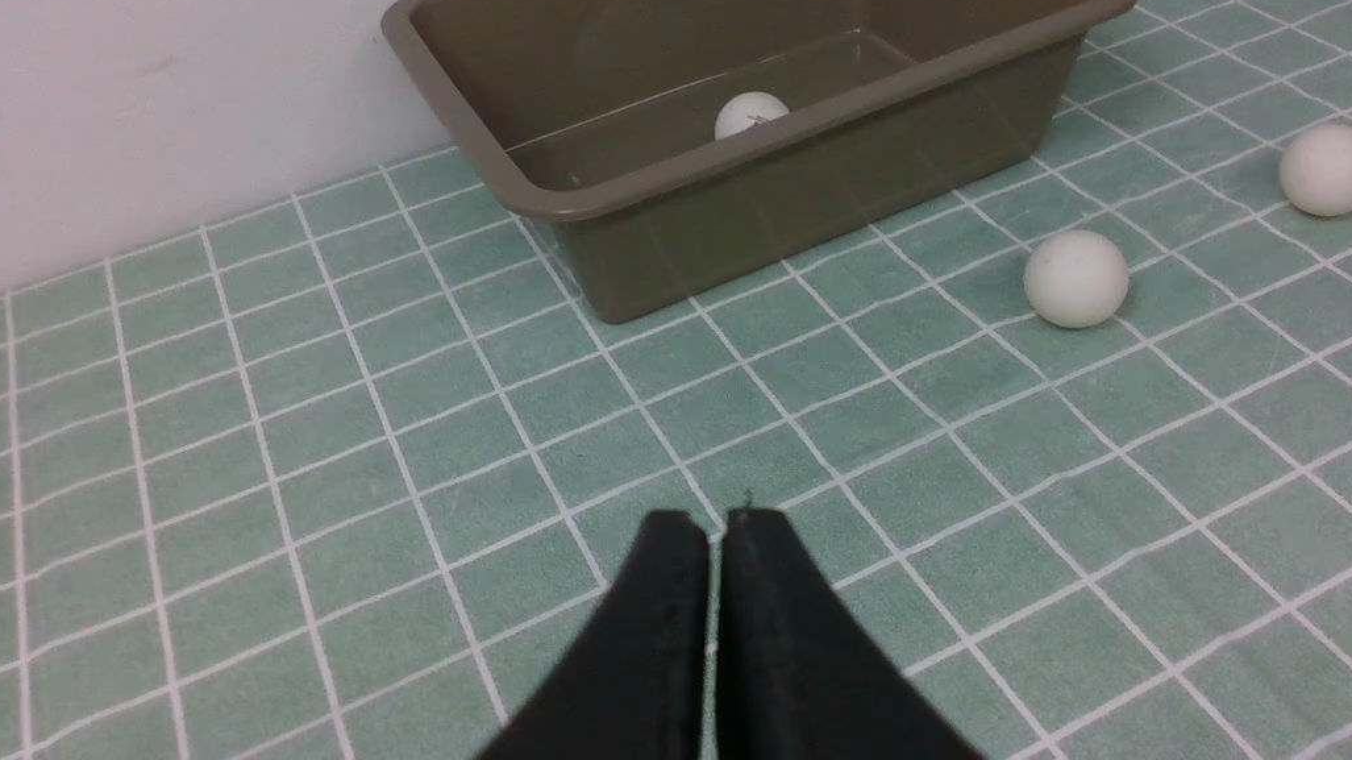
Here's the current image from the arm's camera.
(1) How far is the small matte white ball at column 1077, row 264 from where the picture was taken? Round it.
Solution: Somewhere near 48 centimetres.
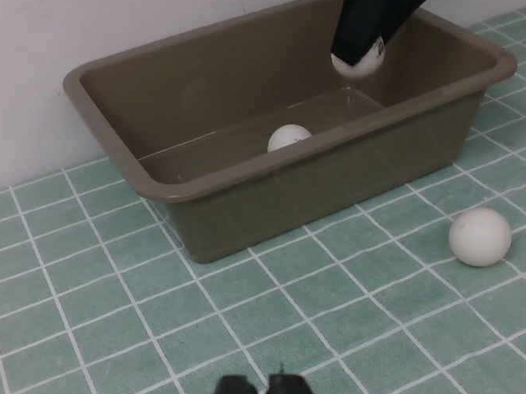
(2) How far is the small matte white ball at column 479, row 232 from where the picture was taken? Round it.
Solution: Somewhere near 48 centimetres.
